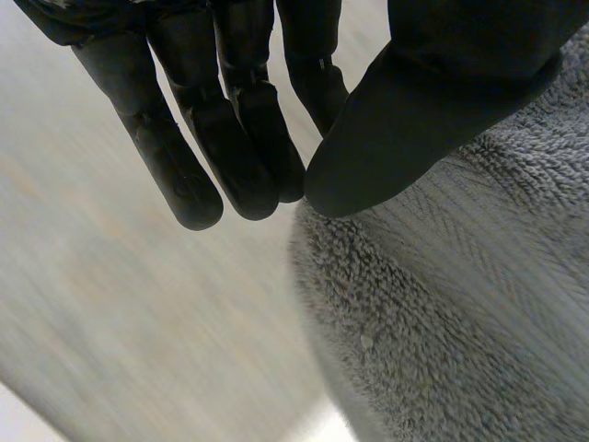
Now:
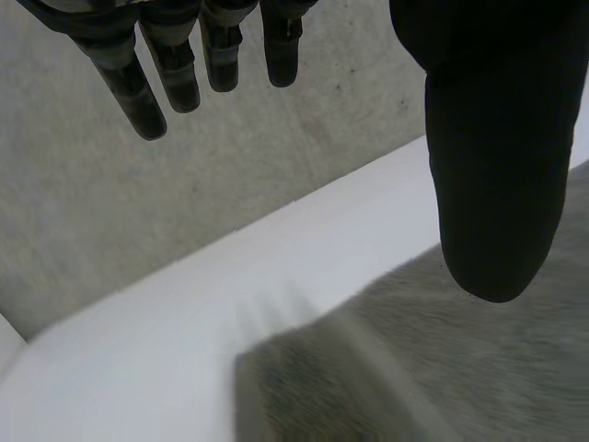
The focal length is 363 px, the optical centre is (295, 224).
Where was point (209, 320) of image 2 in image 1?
out of view
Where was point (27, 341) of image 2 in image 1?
out of view
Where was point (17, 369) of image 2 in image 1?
out of view
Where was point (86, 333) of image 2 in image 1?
out of view
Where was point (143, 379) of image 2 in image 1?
out of view
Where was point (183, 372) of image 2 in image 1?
out of view
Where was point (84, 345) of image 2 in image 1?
out of view
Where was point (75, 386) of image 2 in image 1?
out of view
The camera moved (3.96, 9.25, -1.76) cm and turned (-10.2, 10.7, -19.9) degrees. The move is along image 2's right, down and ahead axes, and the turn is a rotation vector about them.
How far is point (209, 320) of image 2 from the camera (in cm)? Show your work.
Match in image 1: out of view, so can't triangulate
Depth ≈ 46.6 cm
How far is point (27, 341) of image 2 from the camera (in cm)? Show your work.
Match in image 1: out of view, so can't triangulate
Depth ≈ 58.3 cm
